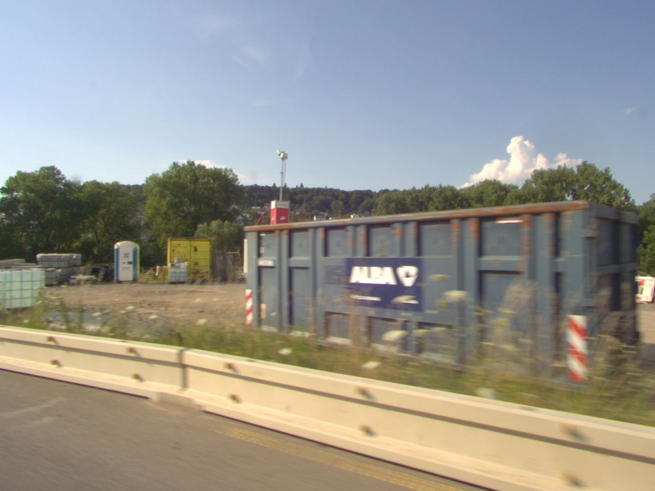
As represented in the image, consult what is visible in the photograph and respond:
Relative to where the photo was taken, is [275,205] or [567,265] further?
[275,205]

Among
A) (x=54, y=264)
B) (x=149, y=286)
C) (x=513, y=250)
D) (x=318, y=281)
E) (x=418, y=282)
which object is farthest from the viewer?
(x=54, y=264)

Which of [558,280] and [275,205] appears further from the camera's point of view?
[275,205]

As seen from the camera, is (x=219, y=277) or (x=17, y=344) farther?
(x=219, y=277)

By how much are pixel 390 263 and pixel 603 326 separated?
9.53 ft

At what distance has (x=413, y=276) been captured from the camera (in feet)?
21.4

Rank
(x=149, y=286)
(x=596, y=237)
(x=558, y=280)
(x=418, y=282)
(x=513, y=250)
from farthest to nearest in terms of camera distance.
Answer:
1. (x=149, y=286)
2. (x=418, y=282)
3. (x=513, y=250)
4. (x=558, y=280)
5. (x=596, y=237)

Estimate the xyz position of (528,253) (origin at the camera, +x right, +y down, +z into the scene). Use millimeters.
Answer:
(2419, 88, 5304)

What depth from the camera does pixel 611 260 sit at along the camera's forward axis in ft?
17.8

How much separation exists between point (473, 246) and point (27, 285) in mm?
12932

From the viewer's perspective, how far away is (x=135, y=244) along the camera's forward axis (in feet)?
88.1

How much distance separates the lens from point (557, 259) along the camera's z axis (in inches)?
202

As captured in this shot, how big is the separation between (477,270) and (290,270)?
3787 mm

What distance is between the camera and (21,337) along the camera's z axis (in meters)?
5.67

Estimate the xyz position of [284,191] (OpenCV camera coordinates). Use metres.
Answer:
(-2.93, -3.55, 31.13)

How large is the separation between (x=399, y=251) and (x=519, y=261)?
1.83 m

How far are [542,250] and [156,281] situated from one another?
26.0 meters

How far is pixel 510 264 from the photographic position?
5.49 m

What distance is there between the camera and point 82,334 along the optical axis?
5332mm

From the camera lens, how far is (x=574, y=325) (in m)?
4.91

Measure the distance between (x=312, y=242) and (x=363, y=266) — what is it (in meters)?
1.26

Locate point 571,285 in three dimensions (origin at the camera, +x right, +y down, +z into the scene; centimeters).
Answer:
(277, 44, 498)

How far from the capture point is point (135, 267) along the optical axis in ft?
87.7
